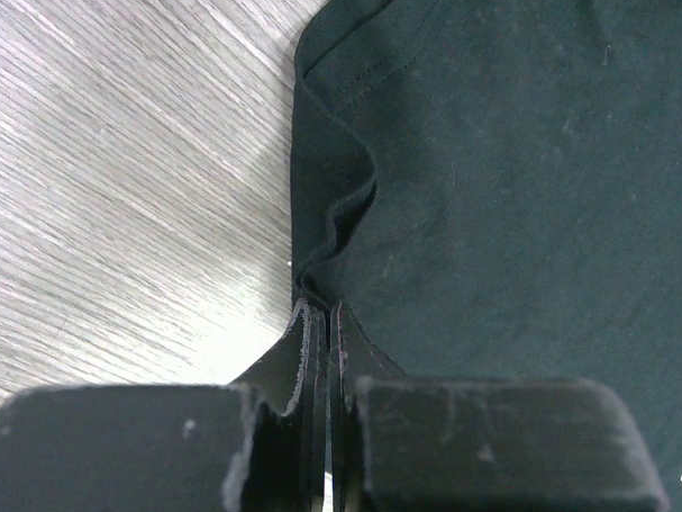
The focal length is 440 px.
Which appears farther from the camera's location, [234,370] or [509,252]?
[509,252]

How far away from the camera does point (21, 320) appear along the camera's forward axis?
147 mm

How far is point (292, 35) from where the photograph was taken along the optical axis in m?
0.148

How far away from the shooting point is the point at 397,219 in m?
0.184

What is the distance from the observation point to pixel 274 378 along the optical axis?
0.080 m

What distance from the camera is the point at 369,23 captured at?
6.05 inches

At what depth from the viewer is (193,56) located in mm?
139

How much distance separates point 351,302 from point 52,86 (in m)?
0.128

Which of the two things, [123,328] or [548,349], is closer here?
[123,328]

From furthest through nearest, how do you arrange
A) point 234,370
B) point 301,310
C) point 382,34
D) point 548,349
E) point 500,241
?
point 548,349
point 500,241
point 234,370
point 382,34
point 301,310

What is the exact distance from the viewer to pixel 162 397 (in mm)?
33

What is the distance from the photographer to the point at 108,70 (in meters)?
0.132

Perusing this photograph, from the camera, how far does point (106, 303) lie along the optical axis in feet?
0.508

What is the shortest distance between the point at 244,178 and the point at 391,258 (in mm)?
70

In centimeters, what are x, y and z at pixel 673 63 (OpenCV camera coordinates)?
(15.7, -9.1, 20.8)

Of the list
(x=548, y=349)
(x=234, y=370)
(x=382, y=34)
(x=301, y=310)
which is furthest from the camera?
(x=548, y=349)

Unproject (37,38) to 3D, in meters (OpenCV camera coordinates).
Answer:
(-0.087, -0.062, 0.124)

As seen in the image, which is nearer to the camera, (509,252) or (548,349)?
(509,252)

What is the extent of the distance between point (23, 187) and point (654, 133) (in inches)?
10.76

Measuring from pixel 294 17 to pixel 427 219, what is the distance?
0.305ft

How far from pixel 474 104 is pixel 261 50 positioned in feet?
0.290

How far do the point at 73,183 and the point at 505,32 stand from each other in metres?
0.168

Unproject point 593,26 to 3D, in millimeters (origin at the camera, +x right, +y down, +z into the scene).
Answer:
(107, -97, 187)
